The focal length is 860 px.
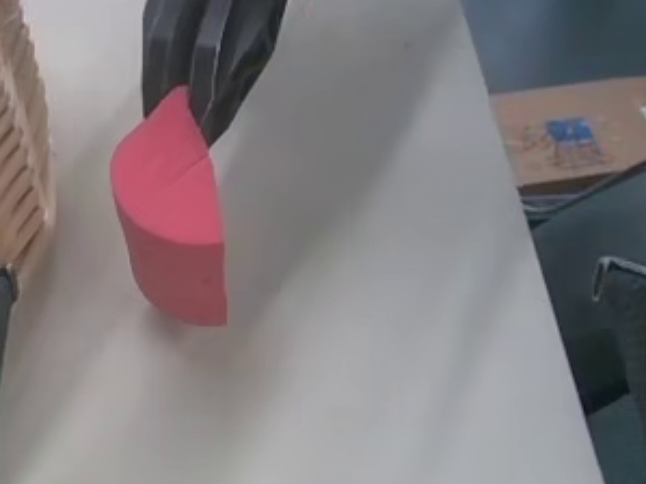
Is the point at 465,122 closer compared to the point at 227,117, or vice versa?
the point at 227,117

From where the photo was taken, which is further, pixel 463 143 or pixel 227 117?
pixel 463 143

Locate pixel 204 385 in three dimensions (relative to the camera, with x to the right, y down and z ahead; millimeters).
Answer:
(-34, 41, 245)

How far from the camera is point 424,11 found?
1.145 ft

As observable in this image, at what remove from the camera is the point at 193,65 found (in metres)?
0.220

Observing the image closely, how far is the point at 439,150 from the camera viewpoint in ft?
1.004

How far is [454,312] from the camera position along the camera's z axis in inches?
10.52

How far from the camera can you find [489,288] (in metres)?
0.274

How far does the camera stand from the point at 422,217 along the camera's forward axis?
0.288m

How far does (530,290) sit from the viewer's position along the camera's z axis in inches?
10.82

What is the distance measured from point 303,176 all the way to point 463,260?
0.060 metres

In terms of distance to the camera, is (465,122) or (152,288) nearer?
(152,288)

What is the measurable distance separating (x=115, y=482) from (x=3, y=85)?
10.9 centimetres

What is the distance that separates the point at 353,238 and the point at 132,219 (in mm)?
95

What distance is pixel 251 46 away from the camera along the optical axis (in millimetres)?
225

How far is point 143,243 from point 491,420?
11.1 cm

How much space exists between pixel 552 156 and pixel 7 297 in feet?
3.926

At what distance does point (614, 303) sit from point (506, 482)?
0.475 feet

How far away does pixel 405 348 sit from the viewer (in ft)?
0.849

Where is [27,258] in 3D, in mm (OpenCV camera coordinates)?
(-85, 5, 237)

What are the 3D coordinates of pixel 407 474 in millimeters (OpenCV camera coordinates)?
(22, 63, 236)
